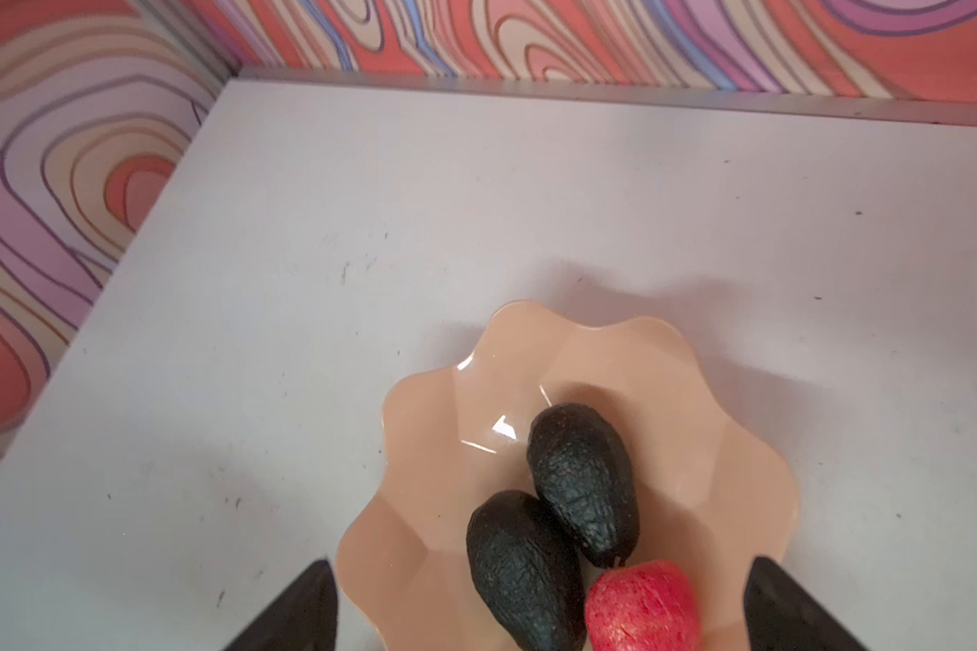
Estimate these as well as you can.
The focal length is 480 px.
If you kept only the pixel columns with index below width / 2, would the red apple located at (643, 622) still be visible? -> No.
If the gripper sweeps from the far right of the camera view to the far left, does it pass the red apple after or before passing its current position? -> Before.
